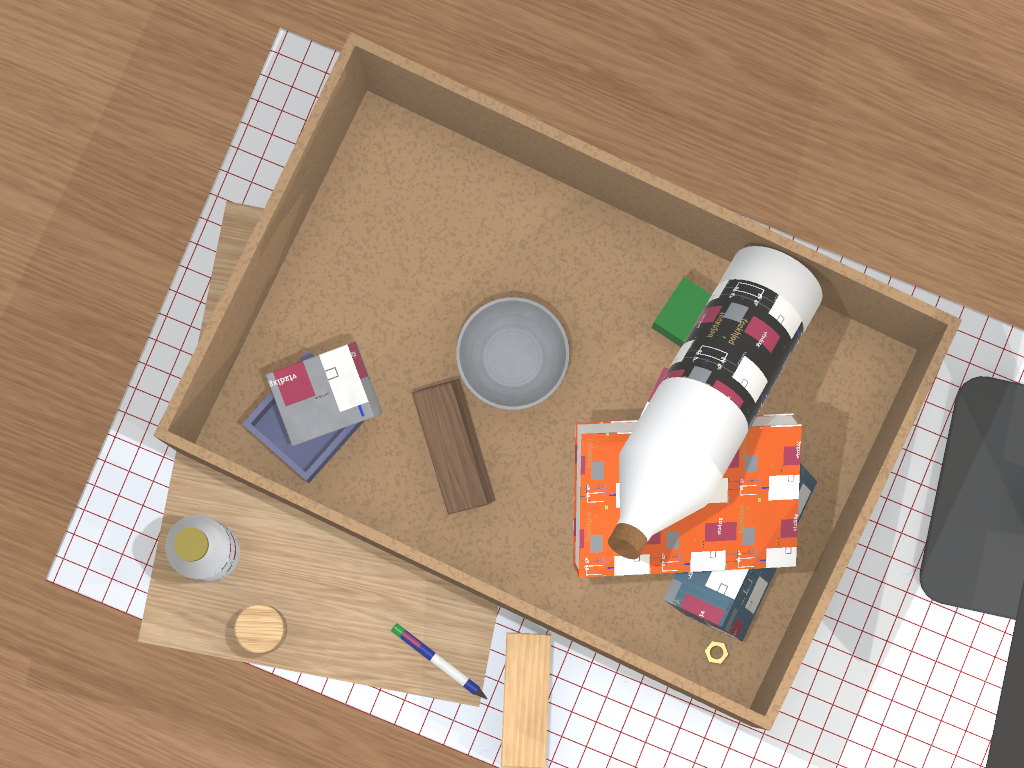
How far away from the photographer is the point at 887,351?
3006 millimetres

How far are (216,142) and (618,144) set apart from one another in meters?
0.464

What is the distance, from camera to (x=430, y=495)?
2.994 metres

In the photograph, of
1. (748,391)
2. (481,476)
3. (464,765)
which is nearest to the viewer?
(748,391)

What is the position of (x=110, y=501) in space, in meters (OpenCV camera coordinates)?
(-0.381, 0.111, 2.998)

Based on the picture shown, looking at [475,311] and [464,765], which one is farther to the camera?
[464,765]

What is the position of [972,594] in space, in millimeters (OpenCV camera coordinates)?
(434, 198, 2978)

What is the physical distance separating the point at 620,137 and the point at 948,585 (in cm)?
86.6

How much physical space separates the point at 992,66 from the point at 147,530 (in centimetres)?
122.3

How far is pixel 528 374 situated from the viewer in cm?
300.0

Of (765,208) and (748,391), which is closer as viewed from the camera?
(748,391)

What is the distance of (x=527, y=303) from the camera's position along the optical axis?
2972 mm

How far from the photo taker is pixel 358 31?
3.656 meters

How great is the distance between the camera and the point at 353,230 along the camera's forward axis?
301.8cm

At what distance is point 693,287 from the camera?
2960 millimetres

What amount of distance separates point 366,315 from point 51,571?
1.261 ft

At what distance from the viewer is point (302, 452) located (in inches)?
117.92

